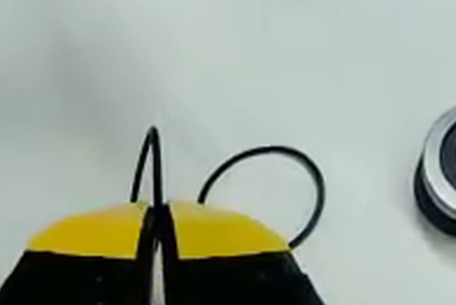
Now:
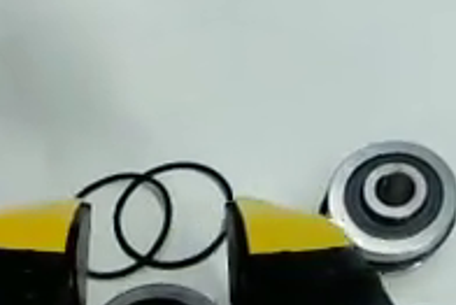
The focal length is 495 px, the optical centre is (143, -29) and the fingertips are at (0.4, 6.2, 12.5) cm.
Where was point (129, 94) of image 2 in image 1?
[195, 84]
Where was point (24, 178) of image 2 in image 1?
[91, 183]
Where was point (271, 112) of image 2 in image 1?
[348, 83]
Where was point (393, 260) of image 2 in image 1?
out of view
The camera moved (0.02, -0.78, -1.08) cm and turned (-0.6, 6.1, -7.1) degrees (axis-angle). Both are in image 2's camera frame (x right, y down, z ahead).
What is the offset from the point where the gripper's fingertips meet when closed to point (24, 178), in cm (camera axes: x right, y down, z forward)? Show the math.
Match in image 1: (91, 183)
Lens distortion: too large to triangulate
Estimated depth ≈ 18.8 cm
Right of the camera ≈ -4.9 cm
Down from the camera ≈ 8.5 cm
Offset = (right, down, depth) − fingertips = (-4.9, 8.5, 18.8) − (0.4, 6.2, 12.5) = (-5.3, 2.3, 6.3) cm
Is that point where the fingertips would close? no
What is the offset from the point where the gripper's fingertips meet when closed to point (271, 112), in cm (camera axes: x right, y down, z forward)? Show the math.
Match in image 1: (348, 83)
Lens distortion: too large to triangulate
Estimated depth ≈ 18.7 cm
Right of the camera ≈ 5.1 cm
Down from the camera ≈ 5.6 cm
Offset = (right, down, depth) − fingertips = (5.1, 5.6, 18.7) − (0.4, 6.2, 12.5) = (4.7, -0.6, 6.2) cm
Is that point where the fingertips would close? no
